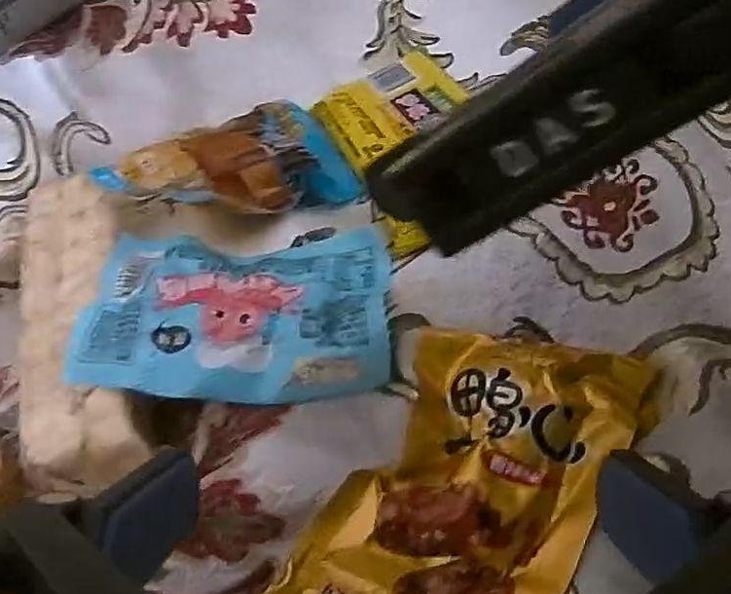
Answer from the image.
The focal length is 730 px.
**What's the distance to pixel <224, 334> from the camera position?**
about 0.196 m

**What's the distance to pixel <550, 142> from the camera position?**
about 0.111 m

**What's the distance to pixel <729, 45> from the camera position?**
about 0.095 m

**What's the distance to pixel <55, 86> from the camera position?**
about 0.294 m

